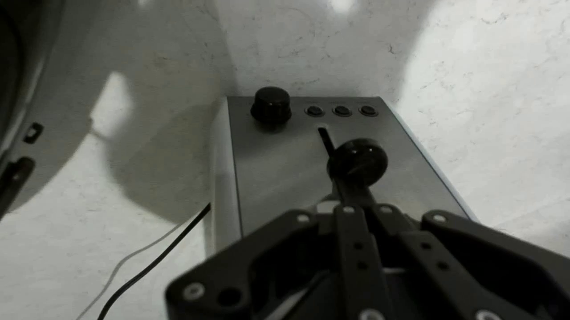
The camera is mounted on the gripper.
> Estimate the distance between the camera and the round black switch at (360, 161). In cm, please. Leave out the unit.
16.0
> Estimate the distance between the camera and the toaster at (278, 178). In cm, please. Leave out the unit.
20.1
> Estimate the distance between the camera and the small buttons at (342, 110). In cm, please. Leave out the unit.
26.0
> Estimate the distance between the camera and the spot at pixel (187, 141). In cm, please. Leave out the unit.
30.4
> Estimate the distance between the camera and the spot at pixel (289, 19). In cm, please. Leave out the unit.
24.6
> Estimate the distance between the camera and the spot at pixel (292, 21). In cm, please. Leave out the unit.
24.7
> Measured from the camera, is the spot at pixel (320, 163) farther than the spot at pixel (298, 31)? Yes or no?
No
> Tell me how far into the scene the spot at pixel (207, 46) sits, measured from the camera. In cm, please. Leave out the unit.
24.8
